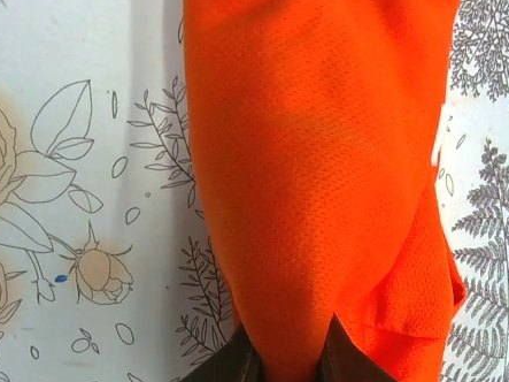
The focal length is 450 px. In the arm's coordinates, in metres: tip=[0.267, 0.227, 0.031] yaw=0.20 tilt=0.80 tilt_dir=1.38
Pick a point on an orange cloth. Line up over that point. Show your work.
Orange cloth: at (317, 75)
Where the gripper would land: (273, 303)
Error right in the picture: about -0.004 m
Error up in the picture: about 0.069 m
Picture right, in the arm's axes = (cos(yaw), sin(yaw)) = (cos(0.20), sin(0.20)) = (0.980, 0.199)
Picture up, in the arm's axes = (-sin(yaw), cos(yaw)) = (-0.199, 0.980)
Move = error right * picture right + error up * picture up = -0.004 * (0.980, 0.199) + 0.069 * (-0.199, 0.980) = (-0.018, 0.067) m
Goal = tip + move = (0.267, 0.227) + (-0.018, 0.067) = (0.249, 0.294) m
Length of the move = sqrt((-0.018)^2 + 0.067^2) = 0.069 m
Lined up to begin with (within 0.02 m)? 0.069 >= 0.02, so no
